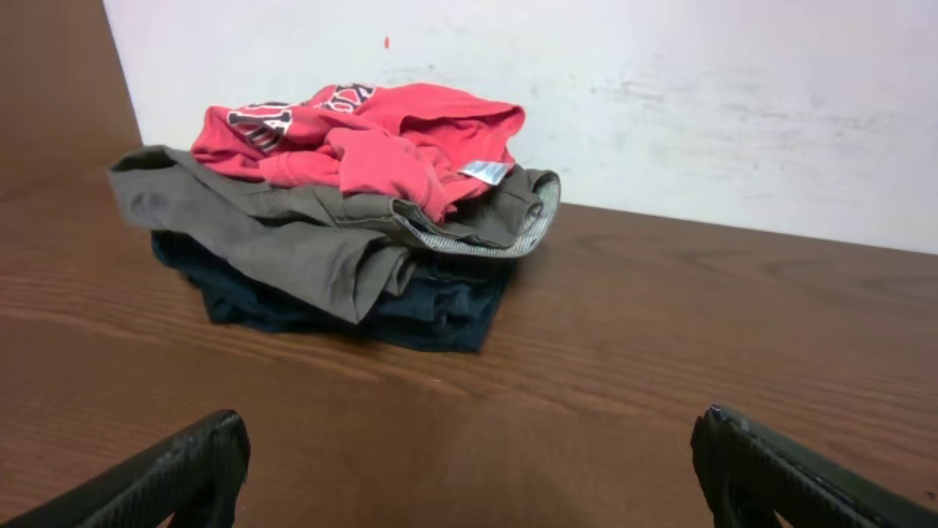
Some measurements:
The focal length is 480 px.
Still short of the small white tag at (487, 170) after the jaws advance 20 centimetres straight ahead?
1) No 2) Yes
2) Yes
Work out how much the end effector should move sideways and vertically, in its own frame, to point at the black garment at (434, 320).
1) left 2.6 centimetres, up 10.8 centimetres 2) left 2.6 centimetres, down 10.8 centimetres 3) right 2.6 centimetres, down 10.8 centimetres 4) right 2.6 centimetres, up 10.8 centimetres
2) left 2.6 centimetres, down 10.8 centimetres
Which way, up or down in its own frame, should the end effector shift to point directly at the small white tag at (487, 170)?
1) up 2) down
2) down
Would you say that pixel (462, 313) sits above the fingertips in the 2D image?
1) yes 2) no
1) yes
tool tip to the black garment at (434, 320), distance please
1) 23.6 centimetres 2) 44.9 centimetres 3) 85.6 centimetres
1) 23.6 centimetres
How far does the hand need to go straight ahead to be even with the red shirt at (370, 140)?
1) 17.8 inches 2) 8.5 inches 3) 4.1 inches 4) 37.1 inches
2) 8.5 inches
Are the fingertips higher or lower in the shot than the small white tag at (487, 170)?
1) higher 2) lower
2) lower
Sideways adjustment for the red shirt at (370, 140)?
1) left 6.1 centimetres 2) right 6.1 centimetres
1) left 6.1 centimetres
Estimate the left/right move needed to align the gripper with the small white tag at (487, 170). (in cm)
right 1.2 centimetres
